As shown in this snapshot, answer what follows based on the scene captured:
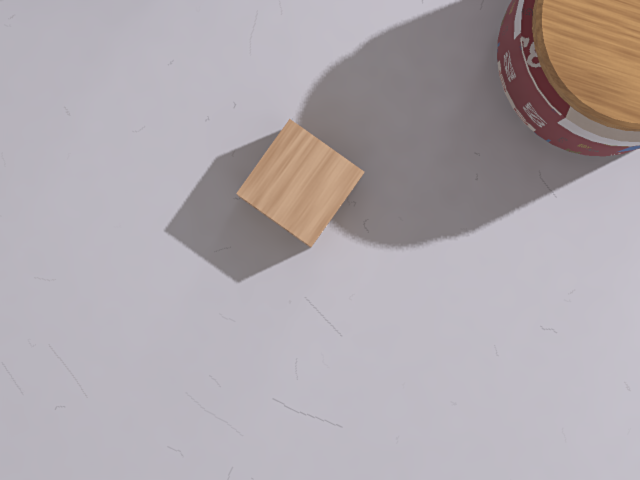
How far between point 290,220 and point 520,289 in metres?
0.11

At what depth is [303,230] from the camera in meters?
0.77

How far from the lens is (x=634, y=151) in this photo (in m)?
0.81

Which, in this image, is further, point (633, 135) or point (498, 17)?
point (498, 17)

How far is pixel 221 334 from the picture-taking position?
0.81 metres

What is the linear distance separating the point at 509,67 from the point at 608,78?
0.08 meters

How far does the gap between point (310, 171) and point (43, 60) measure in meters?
0.13

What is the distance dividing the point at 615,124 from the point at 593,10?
0.04 metres

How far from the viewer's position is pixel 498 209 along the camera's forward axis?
813 millimetres

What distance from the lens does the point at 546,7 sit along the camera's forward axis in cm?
70.0

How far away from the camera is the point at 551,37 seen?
69.9cm

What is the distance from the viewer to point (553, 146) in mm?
813

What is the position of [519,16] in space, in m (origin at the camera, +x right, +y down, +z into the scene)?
(0.078, -0.087, 0.726)

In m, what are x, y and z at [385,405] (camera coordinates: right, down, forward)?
(0.029, 0.072, 0.811)

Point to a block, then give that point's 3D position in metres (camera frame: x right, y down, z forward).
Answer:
(300, 183), at (-0.008, -0.024, 0.774)

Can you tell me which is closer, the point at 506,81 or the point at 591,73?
the point at 591,73

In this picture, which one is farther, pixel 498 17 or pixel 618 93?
pixel 498 17

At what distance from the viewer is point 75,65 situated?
81.2 cm
